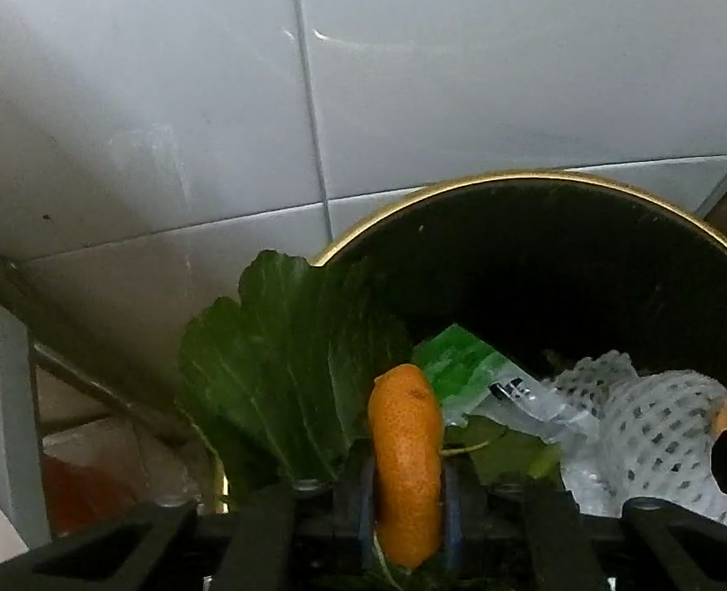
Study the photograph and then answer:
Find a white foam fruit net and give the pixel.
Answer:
[644, 426]

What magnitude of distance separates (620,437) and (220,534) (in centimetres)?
19.2

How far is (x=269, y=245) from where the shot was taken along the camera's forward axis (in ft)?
0.978

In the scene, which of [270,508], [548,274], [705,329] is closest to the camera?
[270,508]

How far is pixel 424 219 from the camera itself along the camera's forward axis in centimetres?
22.3

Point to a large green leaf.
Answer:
[279,368]

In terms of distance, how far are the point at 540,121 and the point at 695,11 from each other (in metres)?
0.081

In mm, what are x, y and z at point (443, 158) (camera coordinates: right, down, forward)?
(34, -59, 259)

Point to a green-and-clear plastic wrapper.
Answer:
[470,372]

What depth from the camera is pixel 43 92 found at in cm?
17.9

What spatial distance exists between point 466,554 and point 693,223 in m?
0.176

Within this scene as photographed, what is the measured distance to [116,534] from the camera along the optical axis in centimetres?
8.2

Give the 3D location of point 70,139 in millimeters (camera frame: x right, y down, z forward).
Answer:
(-108, -57, 203)

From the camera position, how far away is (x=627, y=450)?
8.86 inches

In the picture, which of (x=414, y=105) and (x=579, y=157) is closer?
(x=414, y=105)

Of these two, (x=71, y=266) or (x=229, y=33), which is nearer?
(x=229, y=33)

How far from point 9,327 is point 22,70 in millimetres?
115

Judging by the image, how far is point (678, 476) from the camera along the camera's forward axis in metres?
0.204

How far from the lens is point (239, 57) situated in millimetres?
187

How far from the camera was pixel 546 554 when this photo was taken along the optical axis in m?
0.077
